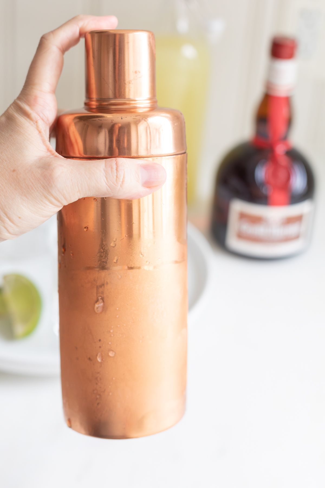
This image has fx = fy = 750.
**Question:** What is the direct line distance between the shaker lid at pixel (121, 66) and the red ribbon on bottle at pixel (277, 152)? Tell me briefly.
**Answer:** ~37.8cm

**Question:** Is the width of the bottle with dark liquid at pixel (266, 175) above 6.2cm? Write 1 for yes and 0 for no.
**Answer:** 1

**Question:** Among the bottle with dark liquid at pixel (266, 175) and the red ribbon on bottle, which one is larger lengthwise? Tell me briefly.
**Answer:** I think the bottle with dark liquid.

**Question:** What's the z-distance of the shaker lid from the camera? Tell me briefly.
**Answer:** Somewhere near 43.5cm.

